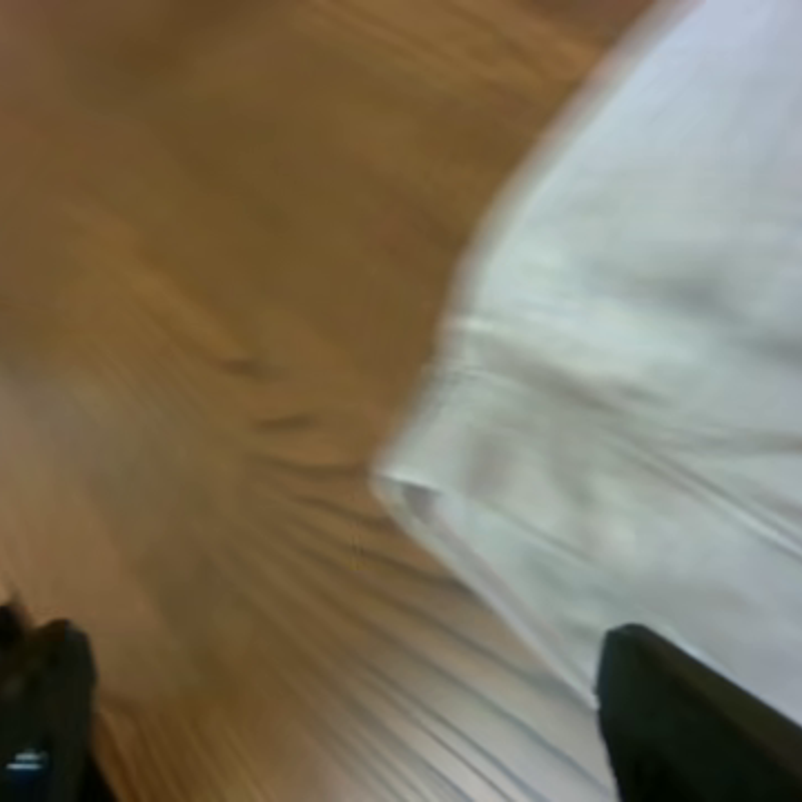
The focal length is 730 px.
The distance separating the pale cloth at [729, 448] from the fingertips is 149mm.
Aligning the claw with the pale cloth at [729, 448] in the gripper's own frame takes 106mm to the right and 24mm down.
